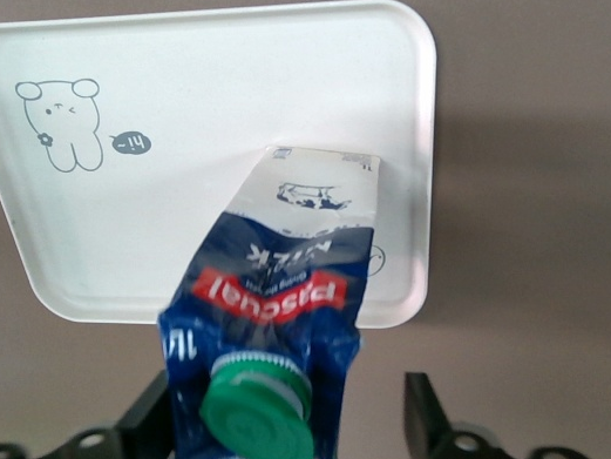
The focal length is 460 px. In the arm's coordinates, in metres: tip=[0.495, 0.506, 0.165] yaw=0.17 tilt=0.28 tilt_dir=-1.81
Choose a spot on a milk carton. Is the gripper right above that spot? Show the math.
Milk carton: pixel (272, 294)
Going straight down, the gripper lands at: (297, 390)
Gap right in the picture ≈ -0.004 m
Gap up in the picture ≈ 0.045 m
Picture right, in the arm's axes = (cos(yaw), sin(yaw)) = (cos(0.17), sin(0.17)) = (0.986, 0.169)
Picture up, in the arm's axes = (-sin(yaw), cos(yaw)) = (-0.169, 0.986)
Move = gap right * picture right + gap up * picture up = -0.004 * (0.986, 0.169) + 0.045 * (-0.169, 0.986) = (-0.012, 0.044) m
Goal = tip + move = (0.495, 0.506) + (-0.012, 0.044) = (0.483, 0.550) m
Length of the move = sqrt((-0.012)^2 + 0.044^2) = 0.046 m
Lined up (within 0.02 m)? 0.046 >= 0.02, so no
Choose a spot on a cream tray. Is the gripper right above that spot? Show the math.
Cream tray: pixel (184, 95)
Going straight down, the gripper lands at: (297, 390)
Gap right in the picture ≈ -0.100 m
Gap up in the picture ≈ 0.087 m
Picture right, in the arm's axes = (cos(yaw), sin(yaw)) = (cos(0.17), sin(0.17)) = (0.986, 0.169)
Picture up, in the arm's axes = (-sin(yaw), cos(yaw)) = (-0.169, 0.986)
Move = gap right * picture right + gap up * picture up = -0.100 * (0.986, 0.169) + 0.087 * (-0.169, 0.986) = (-0.113, 0.069) m
Goal = tip + move = (0.495, 0.506) + (-0.113, 0.069) = (0.382, 0.575) m
Length of the move = sqrt((-0.113)^2 + 0.069^2) = 0.132 m
Lined up (within 0.02 m)? 0.132 >= 0.02, so no
